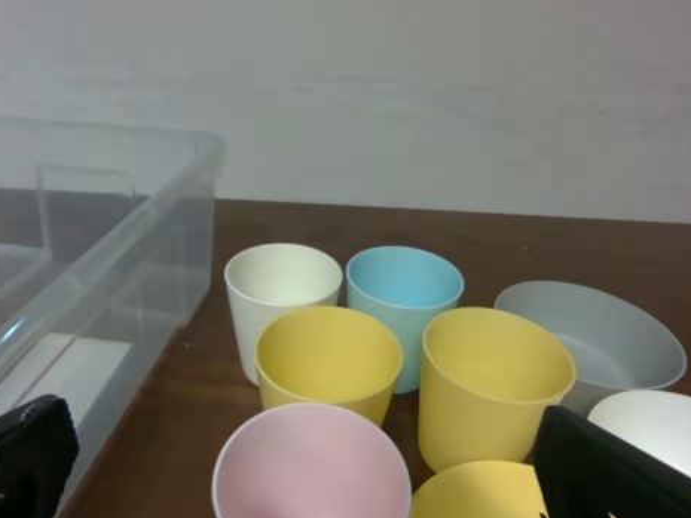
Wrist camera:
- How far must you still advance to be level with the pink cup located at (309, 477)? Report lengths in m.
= 0.096
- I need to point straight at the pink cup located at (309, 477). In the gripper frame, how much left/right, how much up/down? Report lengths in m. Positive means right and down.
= (0.005, 0.117)
